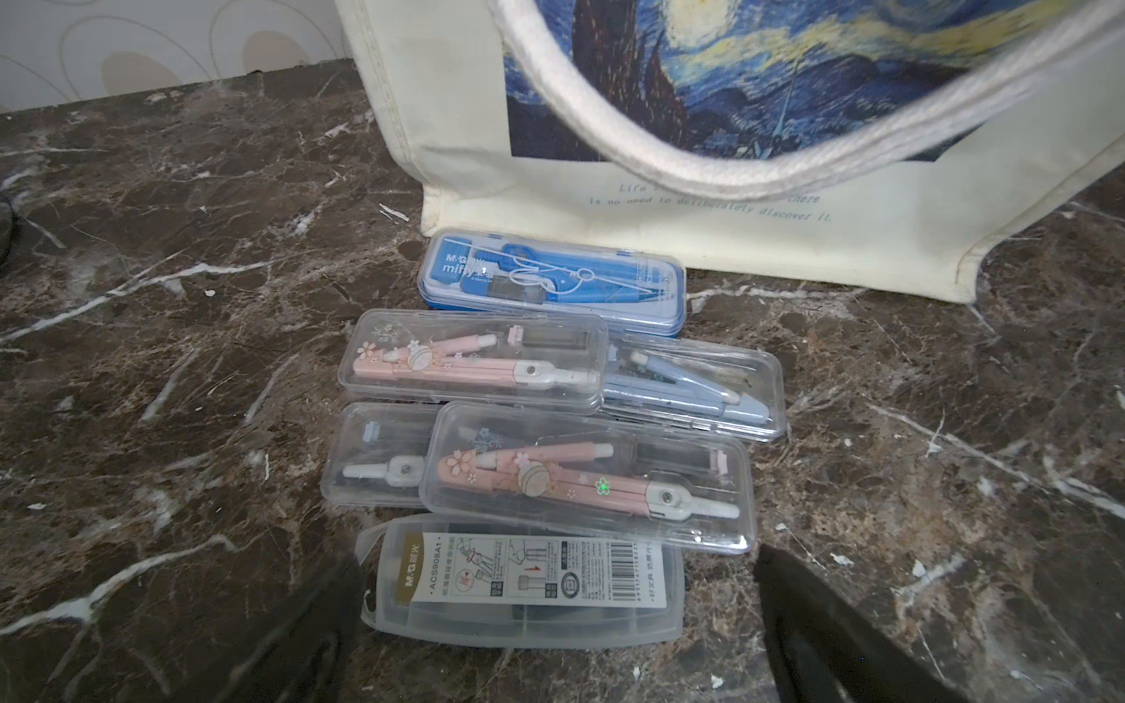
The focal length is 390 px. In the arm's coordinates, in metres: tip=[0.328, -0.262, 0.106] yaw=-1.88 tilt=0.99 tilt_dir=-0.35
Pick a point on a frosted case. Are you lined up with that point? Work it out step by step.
Frosted case: pixel (524, 584)
Where the gripper would land if lowered vertically: (549, 580)
Error right in the picture ≈ -0.010 m
Error up in the picture ≈ -0.001 m
Picture right, in the arm's axes = (cos(yaw), sin(yaw)) = (cos(-1.88), sin(-1.88)) = (-0.304, -0.953)
Picture up, in the arm's axes = (-sin(yaw), cos(yaw)) = (0.953, -0.304)
Move = error right × picture right + error up × picture up = -0.010 × (-0.304, -0.953) + (-0.001) × (0.953, -0.304) = (0.002, 0.010) m
Goal = tip + move = (0.328, -0.262) + (0.002, 0.010) = (0.330, -0.252) m
Length of the move = √(0.002² + 0.010²) = 0.010 m
Lined up (within 0.02 m)? 0.010 < 0.02, so yes
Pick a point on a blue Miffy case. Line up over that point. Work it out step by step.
Blue Miffy case: pixel (551, 280)
Where the gripper would land if lowered vertically: (549, 580)
Error right in the picture ≈ 0.000 m
Error up in the picture ≈ 0.147 m
Picture right, in the arm's axes = (cos(yaw), sin(yaw)) = (cos(-1.88), sin(-1.88)) = (-0.304, -0.953)
Picture up, in the arm's axes = (-sin(yaw), cos(yaw)) = (0.953, -0.304)
Move = error right × picture right + error up × picture up = 0.000 × (-0.304, -0.953) + 0.147 × (0.953, -0.304) = (0.140, -0.045) m
Goal = tip + move = (0.328, -0.262) + (0.140, -0.045) = (0.468, -0.307) m
Length of the move = √(0.140² + (-0.045)²) = 0.147 m
Lined up already (within 0.02 m)? 0.147 ≥ 0.02, so no
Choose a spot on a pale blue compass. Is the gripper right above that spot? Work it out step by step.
Pale blue compass: pixel (694, 384)
Where the gripper would land if lowered vertically: (549, 580)
Error right in the picture ≈ 0.077 m
Error up in the picture ≈ 0.087 m
Picture right, in the arm's axes = (cos(yaw), sin(yaw)) = (cos(-1.88), sin(-1.88)) = (-0.304, -0.953)
Picture up, in the arm's axes = (-sin(yaw), cos(yaw)) = (0.953, -0.304)
Move = error right × picture right + error up × picture up = 0.077 × (-0.304, -0.953) + 0.087 × (0.953, -0.304) = (0.060, -0.100) m
Goal = tip + move = (0.328, -0.262) + (0.060, -0.100) = (0.388, -0.362) m
Length of the move = √(0.060² + (-0.100)²) = 0.117 m
Lined up (within 0.02 m)? 0.117 ≥ 0.02, so no
